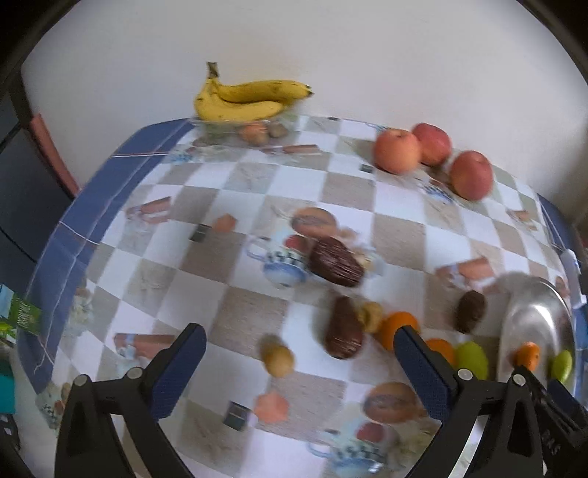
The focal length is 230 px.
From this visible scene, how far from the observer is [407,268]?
0.721ft

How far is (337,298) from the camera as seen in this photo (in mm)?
197

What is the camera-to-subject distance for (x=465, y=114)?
10.79 inches

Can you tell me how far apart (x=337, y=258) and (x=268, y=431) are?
0.543 ft

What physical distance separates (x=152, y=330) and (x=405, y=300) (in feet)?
0.862

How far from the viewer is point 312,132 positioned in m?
0.362

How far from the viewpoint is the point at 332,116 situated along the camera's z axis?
0.386 meters

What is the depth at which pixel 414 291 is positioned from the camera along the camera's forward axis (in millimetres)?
208

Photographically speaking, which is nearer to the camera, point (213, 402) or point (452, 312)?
point (213, 402)

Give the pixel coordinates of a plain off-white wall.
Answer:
[368, 55]

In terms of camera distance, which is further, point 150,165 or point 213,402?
point 150,165

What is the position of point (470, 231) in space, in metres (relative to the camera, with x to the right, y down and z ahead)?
(0.229, -0.036, 0.235)

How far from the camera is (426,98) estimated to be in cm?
28.8

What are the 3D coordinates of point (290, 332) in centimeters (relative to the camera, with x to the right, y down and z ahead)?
(-0.7, 6.6, 19.5)

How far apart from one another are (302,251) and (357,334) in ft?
0.345

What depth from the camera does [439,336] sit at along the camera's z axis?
0.183 m

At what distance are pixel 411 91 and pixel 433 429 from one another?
49.6cm

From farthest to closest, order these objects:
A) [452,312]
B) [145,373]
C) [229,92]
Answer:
[229,92] → [452,312] → [145,373]
